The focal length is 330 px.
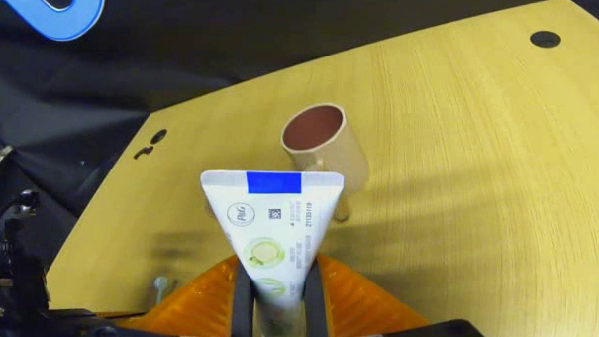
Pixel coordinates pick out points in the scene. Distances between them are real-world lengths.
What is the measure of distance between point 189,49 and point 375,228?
0.556 m

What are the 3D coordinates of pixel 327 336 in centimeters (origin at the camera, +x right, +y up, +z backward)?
(0.9, -5.9, -8.5)

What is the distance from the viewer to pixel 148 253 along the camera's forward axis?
1.617 ft

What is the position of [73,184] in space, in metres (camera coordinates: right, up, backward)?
(-0.812, -0.108, -0.949)

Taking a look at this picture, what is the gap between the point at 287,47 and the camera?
0.599 metres

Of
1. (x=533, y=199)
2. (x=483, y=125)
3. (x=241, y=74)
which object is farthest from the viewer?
(x=241, y=74)

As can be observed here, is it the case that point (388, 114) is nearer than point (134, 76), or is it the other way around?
point (388, 114)

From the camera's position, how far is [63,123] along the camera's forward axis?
81.8cm

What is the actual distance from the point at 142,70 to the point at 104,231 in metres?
0.450

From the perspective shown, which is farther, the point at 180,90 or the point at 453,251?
the point at 180,90

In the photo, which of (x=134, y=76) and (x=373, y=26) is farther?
(x=134, y=76)

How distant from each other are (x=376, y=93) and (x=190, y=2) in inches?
15.47

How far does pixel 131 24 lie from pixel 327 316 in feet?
2.254

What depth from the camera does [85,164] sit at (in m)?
0.931

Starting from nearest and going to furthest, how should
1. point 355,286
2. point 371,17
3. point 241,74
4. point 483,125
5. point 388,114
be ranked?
point 355,286 → point 483,125 → point 388,114 → point 371,17 → point 241,74

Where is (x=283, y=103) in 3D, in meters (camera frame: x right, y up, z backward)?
(-0.030, 0.139, -0.591)

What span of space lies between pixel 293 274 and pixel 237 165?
429 mm

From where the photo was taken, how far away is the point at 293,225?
0.390ft

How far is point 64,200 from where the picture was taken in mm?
955

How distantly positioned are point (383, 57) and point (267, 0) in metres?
0.244

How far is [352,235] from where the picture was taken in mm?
347

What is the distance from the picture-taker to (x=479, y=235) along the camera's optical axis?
10.65 inches

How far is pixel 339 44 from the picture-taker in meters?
0.580
